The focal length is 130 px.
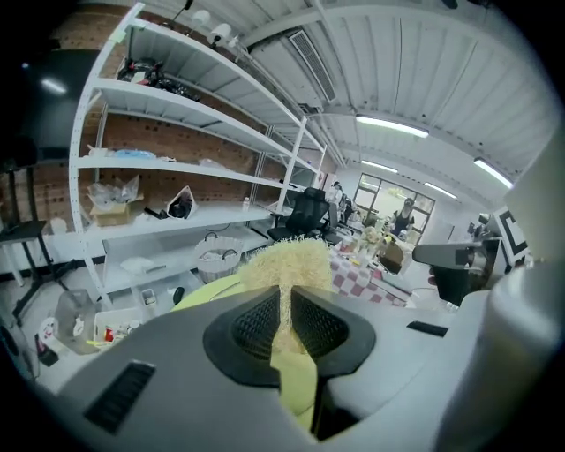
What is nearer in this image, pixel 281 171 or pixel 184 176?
pixel 184 176

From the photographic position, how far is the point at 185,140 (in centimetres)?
111.1

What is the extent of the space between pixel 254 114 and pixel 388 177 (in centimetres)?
581.7

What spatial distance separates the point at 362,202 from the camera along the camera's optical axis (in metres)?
5.488

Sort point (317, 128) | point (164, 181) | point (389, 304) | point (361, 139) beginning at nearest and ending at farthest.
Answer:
point (389, 304)
point (164, 181)
point (317, 128)
point (361, 139)

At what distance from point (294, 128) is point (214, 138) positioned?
1.122 metres

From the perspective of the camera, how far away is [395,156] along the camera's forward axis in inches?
124.11

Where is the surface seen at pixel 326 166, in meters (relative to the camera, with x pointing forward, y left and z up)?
(4.805, -1.646, 2.110)

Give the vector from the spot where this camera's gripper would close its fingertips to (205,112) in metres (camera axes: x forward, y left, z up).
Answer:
(0.567, 0.540, 0.792)

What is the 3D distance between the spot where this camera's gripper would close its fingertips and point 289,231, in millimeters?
1751

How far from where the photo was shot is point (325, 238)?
6.475 ft

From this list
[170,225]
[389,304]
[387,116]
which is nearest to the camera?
[389,304]

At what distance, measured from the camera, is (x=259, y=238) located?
2010mm

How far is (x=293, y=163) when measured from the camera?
1.752m

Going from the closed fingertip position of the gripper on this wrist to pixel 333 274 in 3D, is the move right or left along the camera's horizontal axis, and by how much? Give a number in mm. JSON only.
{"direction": "right", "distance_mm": 333}

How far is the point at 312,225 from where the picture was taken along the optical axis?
1856 mm

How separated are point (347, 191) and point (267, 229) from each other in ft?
15.877

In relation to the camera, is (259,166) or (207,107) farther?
(259,166)

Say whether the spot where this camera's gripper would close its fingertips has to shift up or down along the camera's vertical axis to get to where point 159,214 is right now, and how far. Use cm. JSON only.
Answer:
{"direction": "up", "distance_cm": 10.7}

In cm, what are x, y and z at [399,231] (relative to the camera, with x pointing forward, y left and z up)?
(202.6, -216.8, -20.3)

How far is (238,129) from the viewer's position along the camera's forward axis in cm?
98.2

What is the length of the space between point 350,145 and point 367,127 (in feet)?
4.474

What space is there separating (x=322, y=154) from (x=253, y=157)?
1360mm

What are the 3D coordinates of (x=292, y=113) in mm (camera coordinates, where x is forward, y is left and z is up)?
(2195, -179, 2115)

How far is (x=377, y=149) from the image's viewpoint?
3.381 meters

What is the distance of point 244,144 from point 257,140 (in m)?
0.486

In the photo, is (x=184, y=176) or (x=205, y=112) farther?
(x=184, y=176)
